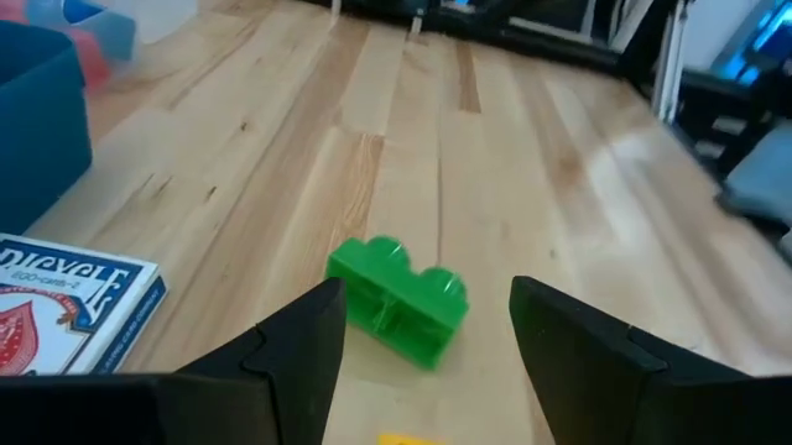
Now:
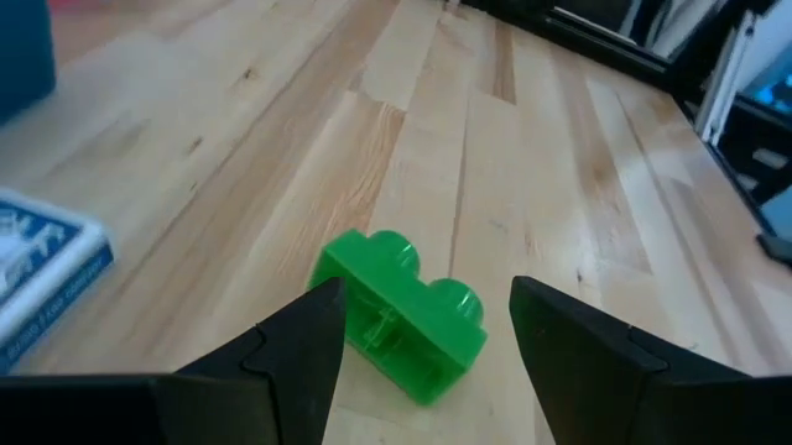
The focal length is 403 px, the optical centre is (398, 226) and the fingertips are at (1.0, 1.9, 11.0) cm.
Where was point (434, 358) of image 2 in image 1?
[431, 332]
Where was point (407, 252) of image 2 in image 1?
[399, 251]
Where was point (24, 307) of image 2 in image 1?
[110, 330]
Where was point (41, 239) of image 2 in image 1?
[113, 281]
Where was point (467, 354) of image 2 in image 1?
[455, 321]
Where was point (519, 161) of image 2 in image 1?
[489, 163]
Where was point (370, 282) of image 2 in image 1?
[371, 277]
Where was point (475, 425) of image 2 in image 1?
[472, 382]
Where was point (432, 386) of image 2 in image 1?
[432, 354]
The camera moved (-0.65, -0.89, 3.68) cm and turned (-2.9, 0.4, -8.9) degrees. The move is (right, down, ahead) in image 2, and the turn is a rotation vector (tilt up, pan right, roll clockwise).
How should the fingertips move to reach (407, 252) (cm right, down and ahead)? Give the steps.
Match in image 1: (399, 251)
Lens distortion: small
With the camera's turn undone = (399, 251) rotated by (2.9, -0.4, 8.9) degrees = (394, 230)
Parallax in y = 230 - 252 = -22 px
Pixels from centre = 230 - 226 = 4 px
Depth = (focal length * move down - pixels from centre * move ahead) / parallax = (403 * (-0.89) - 4 * 3.68) / (-22) = (-358.67 - 14.72) / (-22) = -373.39 / (-22) = 17.0 cm
Right of the camera = (x - centre x) * depth / focal length = (407 - 398) * 17.0 / 403 = 0.4 cm
Down from the camera = (y - centre y) * depth / focal length = (252 - 226) * 17.0 / 403 = 1.1 cm
From the fingertips = (right, down, depth) - fingertips = (0.4, 1.1, 17.0) - (1.0, 1.9, 11.0) = (-0.6, -0.8, 6.0) cm
Is that point where the fingertips would close? no
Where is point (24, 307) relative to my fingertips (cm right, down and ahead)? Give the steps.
Match in image 1: (110, 330)
Lens distortion: small
With the camera's turn undone = (110, 330) rotated by (2.9, -0.4, 8.9) degrees = (97, 263)
Parallax in x = 97 - 24 = 73 px
Pixels from centre = 97 - 398 = -301 px
Depth = (focal length * move right - pixels from centre * move ahead) / parallax = (403 * (-0.65) - (-301) * 3.68) / 73 = (-261.95 - (-1107.68)) / 73 = 845.73 / 73 = 11.6 cm
Right of the camera ≈ -10.9 cm
Down from the camera ≈ 2.4 cm
From the fingertips = (right, down, depth) - fingertips = (-10.9, 2.4, 11.6) - (1.0, 1.9, 11.0) = (-11.9, 0.5, 0.6) cm
Is that point where the fingertips would close? no
